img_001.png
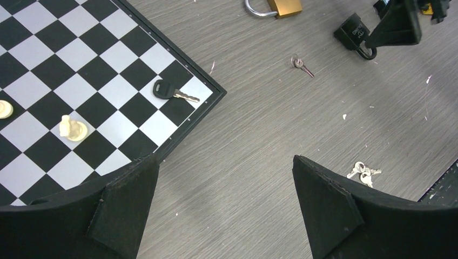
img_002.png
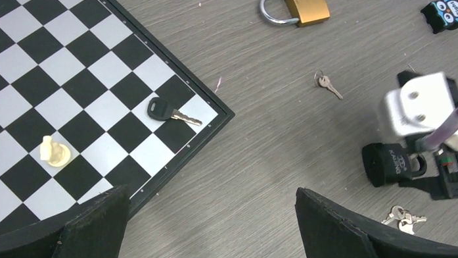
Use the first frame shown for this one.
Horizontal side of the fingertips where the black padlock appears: right
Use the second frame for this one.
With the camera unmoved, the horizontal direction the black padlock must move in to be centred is left.
